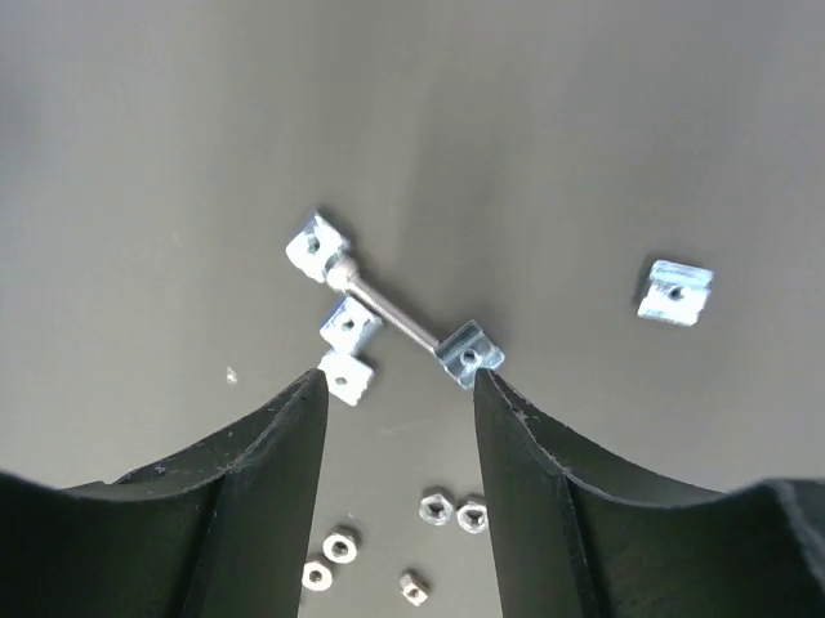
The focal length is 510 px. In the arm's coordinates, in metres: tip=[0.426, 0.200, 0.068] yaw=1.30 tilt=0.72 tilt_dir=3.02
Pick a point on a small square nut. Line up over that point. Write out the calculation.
Small square nut: at (351, 327)
Spot straight below the gripper: (416, 346)
Offset right in the image ≈ -0.025 m
Offset up in the image ≈ 0.007 m
Image right, in the arm's axes = (cos(yaw), sin(yaw)) = (cos(1.30), sin(1.30)) = (0.267, 0.964)
Image up, in the arm's axes = (-sin(yaw), cos(yaw)) = (-0.964, 0.267)
Move = offset right * image right + offset up * image up = -0.025 * (0.267, 0.964) + 0.007 * (-0.964, 0.267) = (-0.013, -0.022) m
New position = tip + move = (0.426, 0.200) + (-0.013, -0.022) = (0.413, 0.178) m
Length of the move = sqrt((-0.013)^2 + (-0.022)^2) = 0.026 m
Lined up before moving (within 0.02 m)? 0.026 >= 0.02, so no
